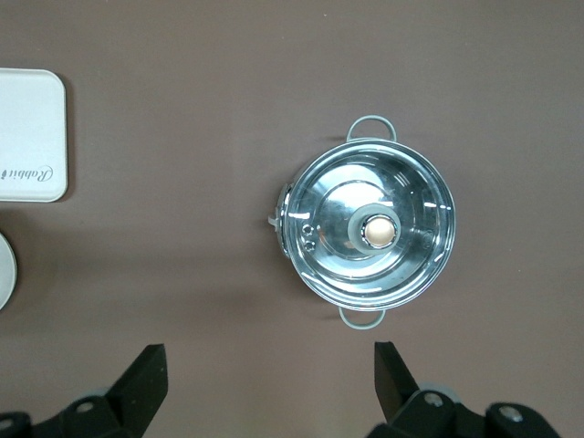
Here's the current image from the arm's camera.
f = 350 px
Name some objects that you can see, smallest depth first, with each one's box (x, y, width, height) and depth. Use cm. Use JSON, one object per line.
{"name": "white round object", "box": [364, 216, 32, 31], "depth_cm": 43.9}
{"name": "silver pot with lid", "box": [268, 115, 187, 214], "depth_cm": 44.4}
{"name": "white round object", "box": [0, 234, 16, 75], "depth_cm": 59.6}
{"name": "white rectangular box", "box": [0, 68, 68, 135], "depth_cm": 59.7}

